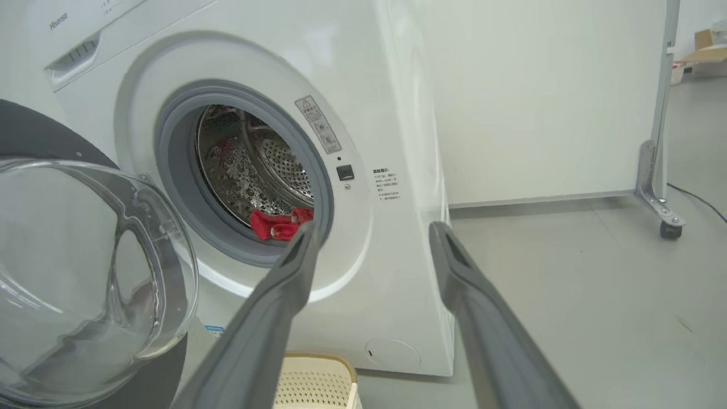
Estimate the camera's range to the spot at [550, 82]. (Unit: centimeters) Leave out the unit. 74.7
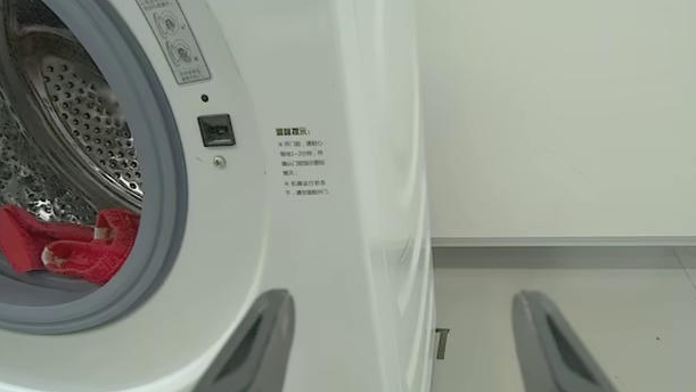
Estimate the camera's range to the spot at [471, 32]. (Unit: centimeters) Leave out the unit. 91.2
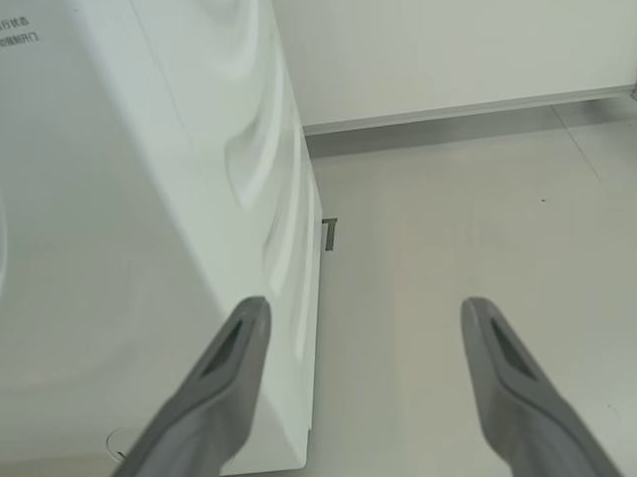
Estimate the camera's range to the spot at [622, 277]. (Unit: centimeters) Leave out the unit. 58.9
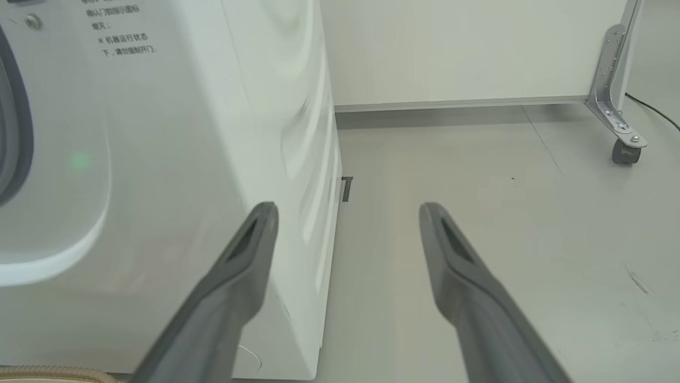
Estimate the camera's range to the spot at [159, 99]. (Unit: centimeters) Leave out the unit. 20.4
